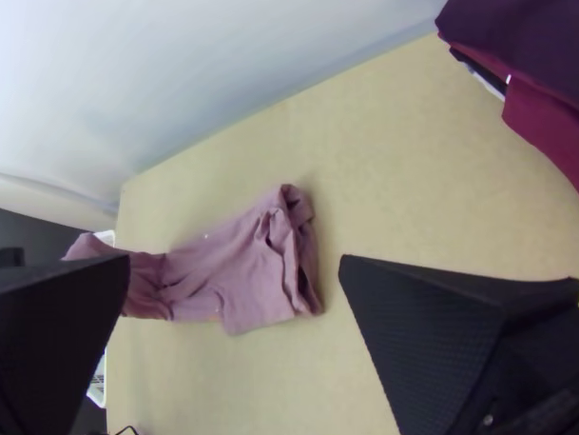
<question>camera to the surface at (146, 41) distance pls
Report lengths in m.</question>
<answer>0.411</answer>
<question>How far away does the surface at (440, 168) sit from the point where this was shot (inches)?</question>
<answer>12.4</answer>
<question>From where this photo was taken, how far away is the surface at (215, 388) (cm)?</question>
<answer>46.0</answer>
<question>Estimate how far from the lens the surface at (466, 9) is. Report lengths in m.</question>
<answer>0.178</answer>
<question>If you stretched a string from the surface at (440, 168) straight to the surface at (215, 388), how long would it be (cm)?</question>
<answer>44.3</answer>
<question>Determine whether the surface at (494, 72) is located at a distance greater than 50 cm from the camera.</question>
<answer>Nope.</answer>
